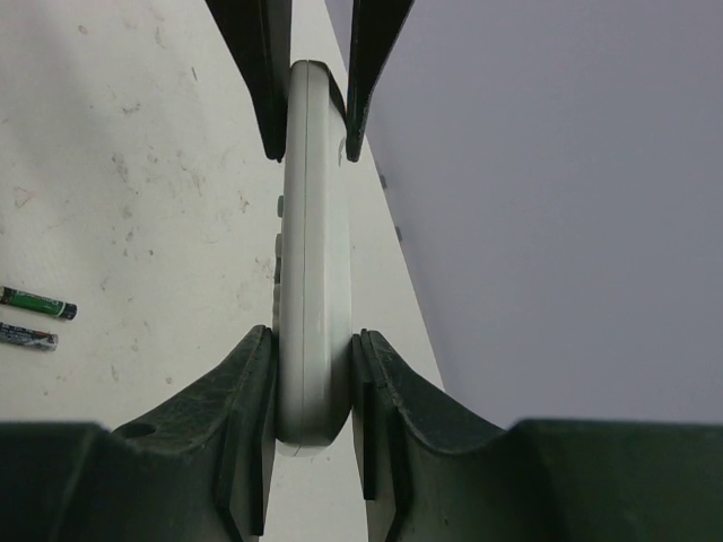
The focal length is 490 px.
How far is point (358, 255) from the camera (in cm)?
65.5
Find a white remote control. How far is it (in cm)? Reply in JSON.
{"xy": [312, 245], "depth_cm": 13.6}
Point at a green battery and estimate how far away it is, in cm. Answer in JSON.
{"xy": [9, 296], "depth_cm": 26.4}
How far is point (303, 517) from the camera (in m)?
0.45
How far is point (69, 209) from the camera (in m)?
0.31
